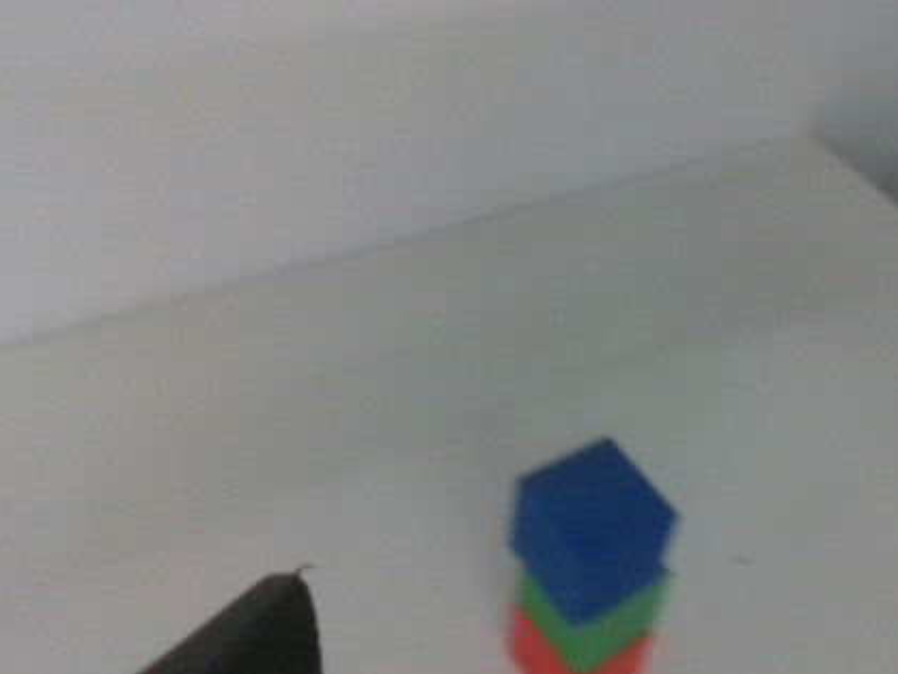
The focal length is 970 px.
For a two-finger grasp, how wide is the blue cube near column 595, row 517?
approx. 6.6 cm
